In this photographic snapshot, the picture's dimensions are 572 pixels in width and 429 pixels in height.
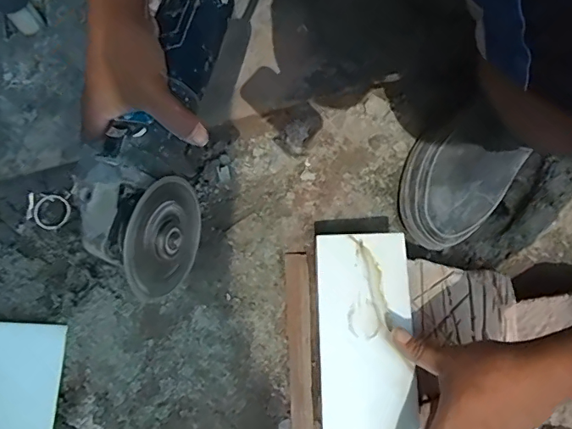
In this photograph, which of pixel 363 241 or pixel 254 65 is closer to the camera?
pixel 363 241

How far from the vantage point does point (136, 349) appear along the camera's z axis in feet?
1.653

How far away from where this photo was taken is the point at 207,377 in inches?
20.08

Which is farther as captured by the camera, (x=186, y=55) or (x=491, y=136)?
(x=491, y=136)

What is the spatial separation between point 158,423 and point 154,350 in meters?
0.075

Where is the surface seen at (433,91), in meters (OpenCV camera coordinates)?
(0.175, -0.146, 0.561)

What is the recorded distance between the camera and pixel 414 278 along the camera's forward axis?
18.88 inches

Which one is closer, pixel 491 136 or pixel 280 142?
pixel 491 136

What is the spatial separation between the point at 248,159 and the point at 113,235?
261 mm

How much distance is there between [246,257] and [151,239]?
192 millimetres

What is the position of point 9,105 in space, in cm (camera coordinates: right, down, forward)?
(-33.2, -13.1, 57.7)

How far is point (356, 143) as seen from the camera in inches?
22.70

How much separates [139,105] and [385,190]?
1.008 ft

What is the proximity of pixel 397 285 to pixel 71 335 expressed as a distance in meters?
0.344

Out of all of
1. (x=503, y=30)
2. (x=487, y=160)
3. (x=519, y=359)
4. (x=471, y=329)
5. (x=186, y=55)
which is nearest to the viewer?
(x=503, y=30)

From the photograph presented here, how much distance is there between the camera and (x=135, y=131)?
0.368 meters

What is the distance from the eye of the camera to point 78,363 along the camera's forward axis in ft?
1.632

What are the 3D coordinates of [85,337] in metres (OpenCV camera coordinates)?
(-0.209, 0.128, 0.499)

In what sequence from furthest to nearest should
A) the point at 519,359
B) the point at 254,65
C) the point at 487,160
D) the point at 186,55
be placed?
the point at 254,65
the point at 487,160
the point at 186,55
the point at 519,359

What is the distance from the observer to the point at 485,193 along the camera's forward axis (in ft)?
1.703

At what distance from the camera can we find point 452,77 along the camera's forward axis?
1.807 ft

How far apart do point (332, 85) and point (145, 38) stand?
10.01 inches

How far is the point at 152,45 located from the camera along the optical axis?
37.3cm
